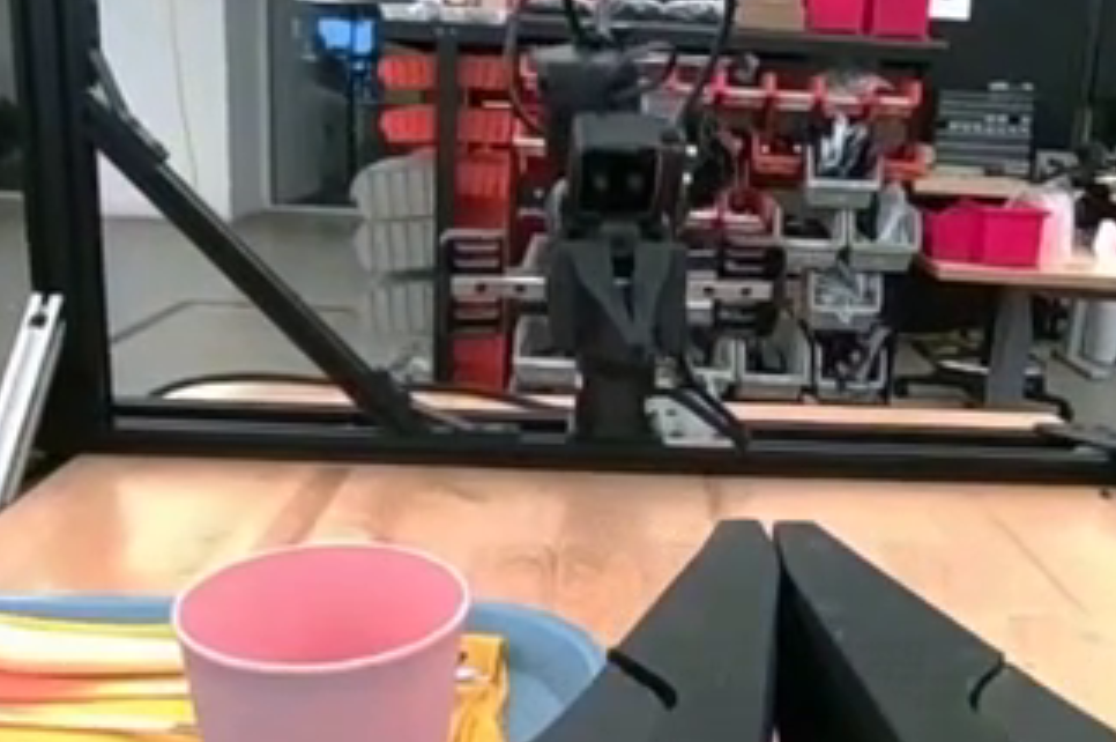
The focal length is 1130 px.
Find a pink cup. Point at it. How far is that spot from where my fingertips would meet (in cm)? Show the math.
Where the fingertips would meet: pixel (761, 565), depth ~ 10.9 cm
Pink cup: pixel (320, 625), depth ~ 33.8 cm
Ahead = object depth - fingertip depth = 33.8 - 10.9 = 22.9 cm
Right of the fingertips ~ -11.1 cm
Down from the fingertips ~ 5.7 cm
Distance = sqrt(ahead**2 + right**2 + down**2) = sqrt(22.9**2 + (-11.1)**2 + 5.7**2) = 26.1 cm
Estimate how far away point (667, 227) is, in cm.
59.2
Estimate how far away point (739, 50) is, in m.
2.192
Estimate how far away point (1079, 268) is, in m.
2.324
